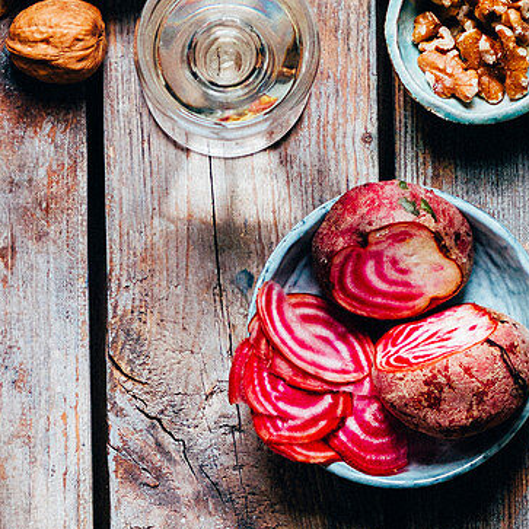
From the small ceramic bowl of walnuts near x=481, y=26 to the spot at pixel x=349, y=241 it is 0.11 meters.
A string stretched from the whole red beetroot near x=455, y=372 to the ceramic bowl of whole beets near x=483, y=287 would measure 0.06 meters.
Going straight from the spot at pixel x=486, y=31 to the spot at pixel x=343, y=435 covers 0.18 meters.
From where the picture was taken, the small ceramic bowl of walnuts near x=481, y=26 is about 0.74 meters away.
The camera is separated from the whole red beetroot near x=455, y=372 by 0.69 meters.
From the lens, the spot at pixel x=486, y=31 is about 0.74 meters away.
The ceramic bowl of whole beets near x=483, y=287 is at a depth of 0.73 meters.
